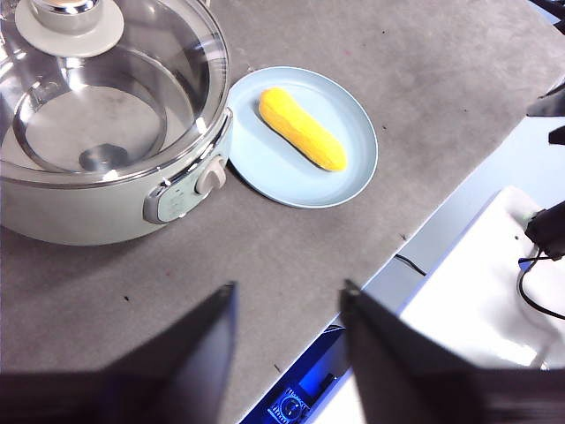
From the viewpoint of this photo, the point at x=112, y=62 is 0.396 m away.
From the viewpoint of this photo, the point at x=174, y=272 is 0.398 m away.
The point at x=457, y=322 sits 0.474 m from the camera.
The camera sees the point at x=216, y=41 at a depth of 0.357 m.
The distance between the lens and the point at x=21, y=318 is 0.348 m.
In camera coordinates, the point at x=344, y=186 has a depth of 0.484 m.
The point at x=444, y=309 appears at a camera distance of 0.481 m.
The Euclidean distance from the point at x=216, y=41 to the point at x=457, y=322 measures 0.403 m.
